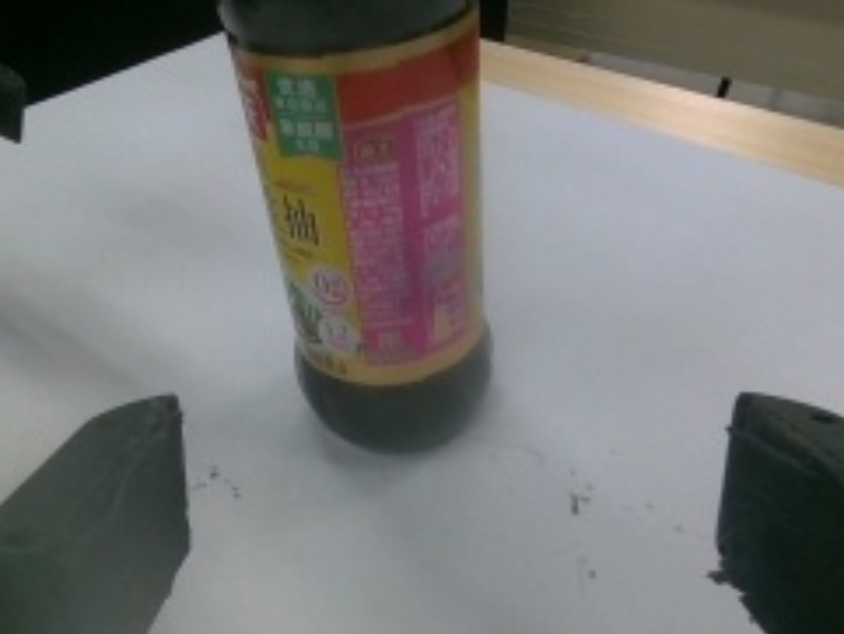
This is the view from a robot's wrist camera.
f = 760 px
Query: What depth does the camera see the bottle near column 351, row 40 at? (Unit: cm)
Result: ~16.0 cm.
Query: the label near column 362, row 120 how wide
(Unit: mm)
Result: ~54 mm.
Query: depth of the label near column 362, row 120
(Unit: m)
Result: ~0.171 m.
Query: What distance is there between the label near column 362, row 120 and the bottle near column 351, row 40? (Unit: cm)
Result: ~1.7 cm.
